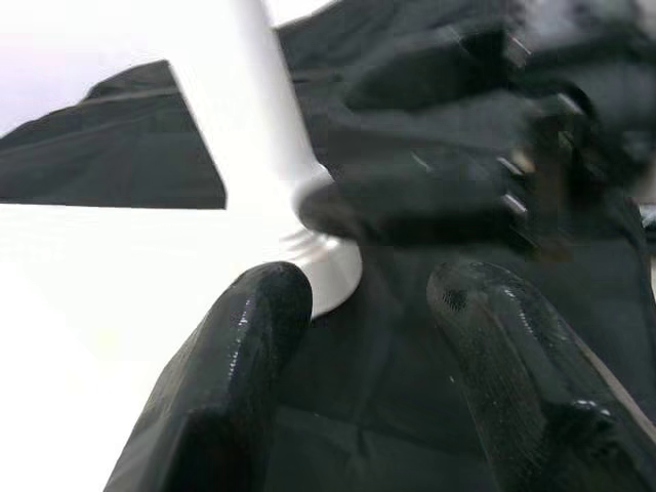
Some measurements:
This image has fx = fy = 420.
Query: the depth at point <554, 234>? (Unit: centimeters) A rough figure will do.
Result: Roughly 11 centimeters from the viewpoint.
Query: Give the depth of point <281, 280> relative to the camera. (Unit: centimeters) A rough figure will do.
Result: 9 centimeters from the camera.
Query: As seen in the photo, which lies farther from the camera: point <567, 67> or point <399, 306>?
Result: Point <399, 306>, it's more distant.
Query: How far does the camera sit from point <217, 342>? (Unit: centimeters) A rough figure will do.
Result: Roughly 6 centimeters from the viewpoint.
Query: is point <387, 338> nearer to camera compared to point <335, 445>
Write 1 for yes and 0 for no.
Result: 0
